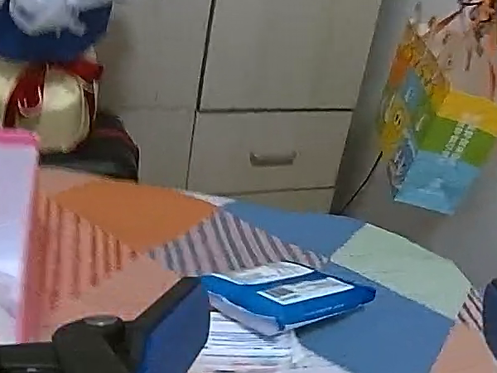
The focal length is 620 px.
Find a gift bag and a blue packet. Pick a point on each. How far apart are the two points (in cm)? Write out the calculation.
Gift bag: at (446, 110), depth: about 83.0 cm
Blue packet: at (276, 297), depth: about 38.7 cm
Offset in the image plane: about 23.5 cm
Depth offset = 83.0 - 38.7 = 44.3 cm
Total distance = sqrt(offset in the image plane^2 + depth offset^2) = sqrt(23.5^2 + 44.3^2) = 50.1 cm
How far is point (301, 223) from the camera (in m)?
0.590
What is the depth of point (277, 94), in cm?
119.6
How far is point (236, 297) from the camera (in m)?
0.382
